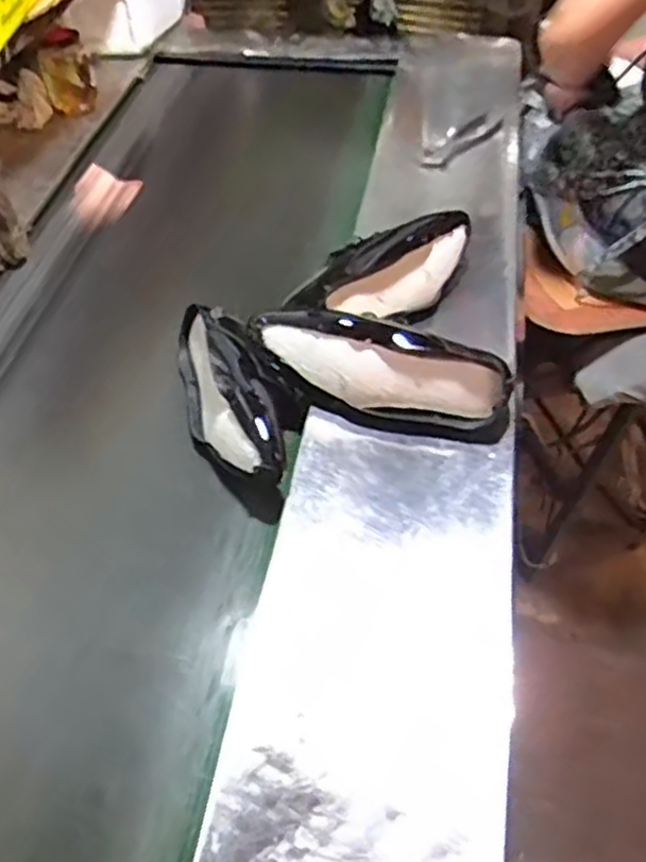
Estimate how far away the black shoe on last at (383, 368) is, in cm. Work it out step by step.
Edge pixels: (254, 329), (513, 381)
Real size ~ 29.8 cm
Apparent size = sqrt((513 - 254)**2 + (381 - 329)**2) = 264 px
Focal length ~ 770 px
Distance = focal length * real size / apparent size = 770 * 29.8 / 264 = 86.9 cm
